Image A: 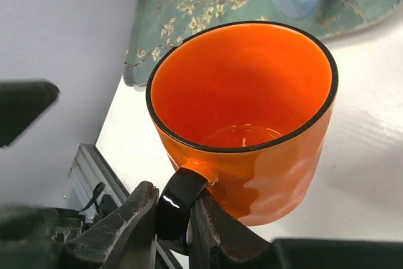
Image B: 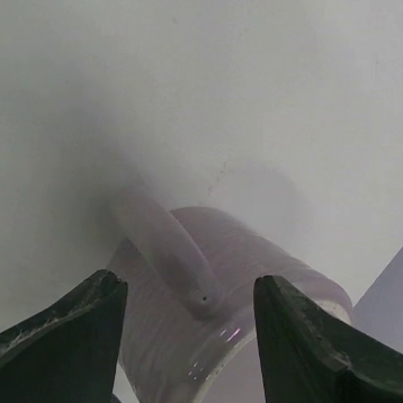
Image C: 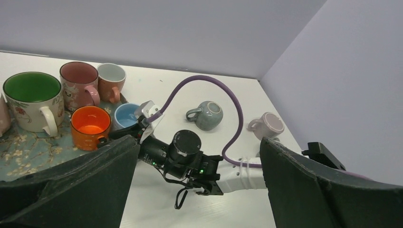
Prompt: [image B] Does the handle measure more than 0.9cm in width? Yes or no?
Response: yes

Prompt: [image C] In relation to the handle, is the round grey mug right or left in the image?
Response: right

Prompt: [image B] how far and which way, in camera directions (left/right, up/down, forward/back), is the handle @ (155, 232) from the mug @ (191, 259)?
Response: 1.5cm to the left, then 1.0cm up, then 1.2cm forward

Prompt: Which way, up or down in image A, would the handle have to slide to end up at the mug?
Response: down

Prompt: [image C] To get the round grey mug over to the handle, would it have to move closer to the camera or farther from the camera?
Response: closer

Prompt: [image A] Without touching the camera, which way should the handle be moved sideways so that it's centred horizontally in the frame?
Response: left

